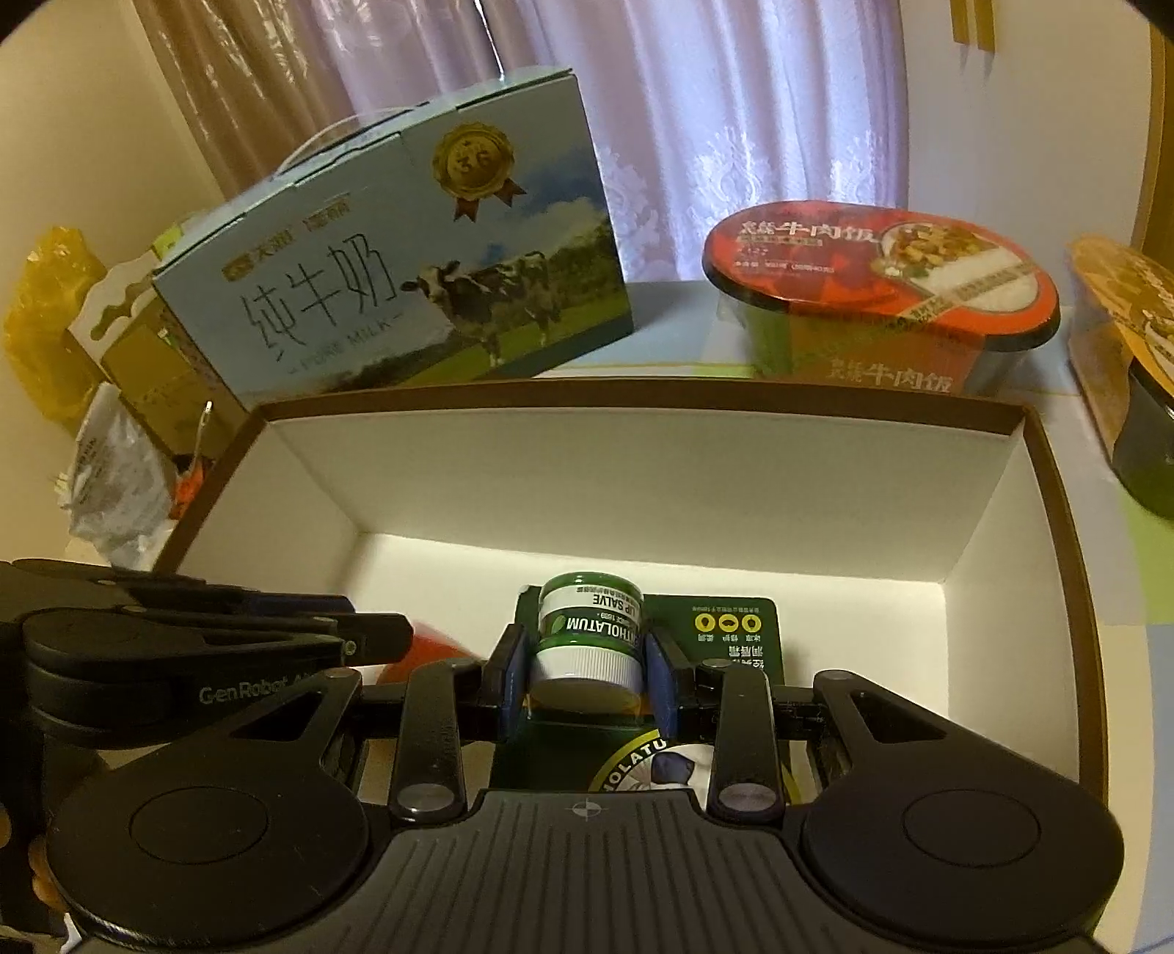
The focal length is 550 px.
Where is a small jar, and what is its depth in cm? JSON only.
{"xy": [585, 667], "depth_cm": 11.6}
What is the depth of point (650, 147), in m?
1.009
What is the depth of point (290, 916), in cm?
3.4
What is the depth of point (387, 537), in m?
0.319
